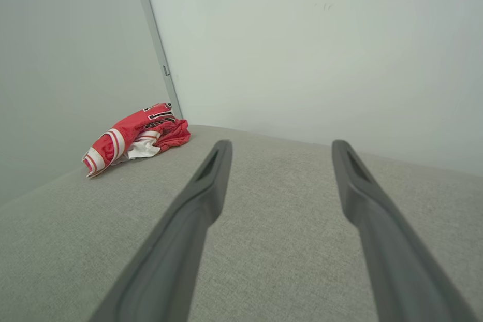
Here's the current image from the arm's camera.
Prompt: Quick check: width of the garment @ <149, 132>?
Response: roughly 3 in

